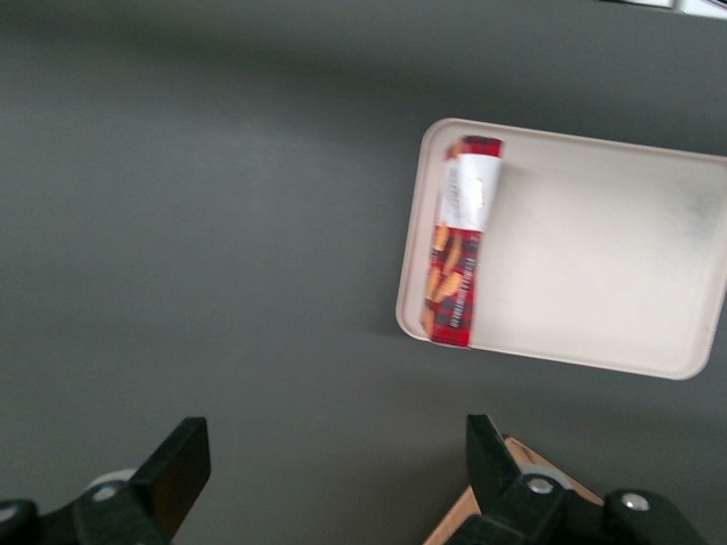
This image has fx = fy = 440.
Please estimate how far pixel x=581, y=366 lies from the tray seen at x=603, y=261. In cm, please. 13.2
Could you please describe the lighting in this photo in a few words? Dim, soft and uneven.
need distance pixel x=382, y=262 to pixel x=136, y=24
In cm, please. 41.3
What's the straight distance from pixel x=82, y=82 over to pixel x=529, y=405, in cm? 68.5
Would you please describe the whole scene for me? A pale rectangular tray with rounded corners rests on a plain dark grey surface, and a slim red and white snack packet lies along its left side. Two black gripper fingers reach in from the bottom edge of the view, and a little of something white shows at the top right corner.
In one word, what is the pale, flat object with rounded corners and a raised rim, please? Tray
